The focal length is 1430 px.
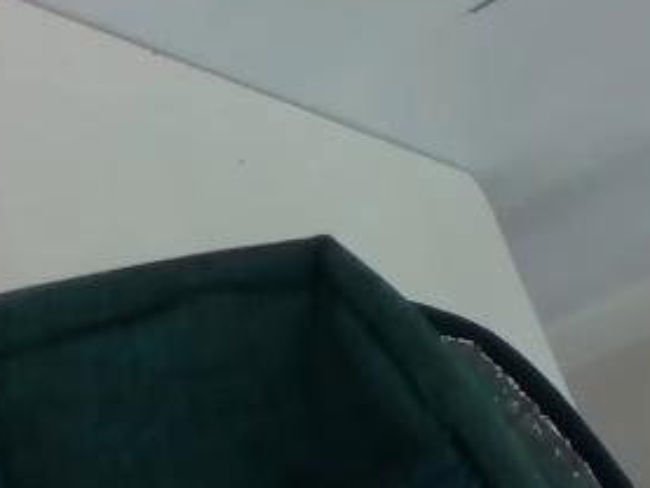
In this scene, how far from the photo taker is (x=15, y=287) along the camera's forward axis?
0.467 meters

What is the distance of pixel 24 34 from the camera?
0.548m

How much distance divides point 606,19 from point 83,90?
31.5 cm

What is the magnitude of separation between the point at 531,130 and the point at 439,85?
12.6cm

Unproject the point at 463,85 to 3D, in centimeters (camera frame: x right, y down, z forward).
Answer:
(7.5, -8.6, 78.4)

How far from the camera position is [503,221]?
1036 millimetres

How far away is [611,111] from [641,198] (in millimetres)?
208

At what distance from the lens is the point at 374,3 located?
65.5cm

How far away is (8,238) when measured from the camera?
47.6 centimetres

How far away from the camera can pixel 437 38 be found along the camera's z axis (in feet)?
2.339

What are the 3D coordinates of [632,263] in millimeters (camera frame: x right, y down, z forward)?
(270, 18, 1266)

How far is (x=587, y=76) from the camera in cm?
82.3

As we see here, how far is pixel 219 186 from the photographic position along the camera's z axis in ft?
2.061

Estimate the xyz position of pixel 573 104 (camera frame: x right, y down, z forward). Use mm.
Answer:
(148, -83, 862)

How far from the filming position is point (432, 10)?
682 mm

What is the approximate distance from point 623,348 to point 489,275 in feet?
2.260
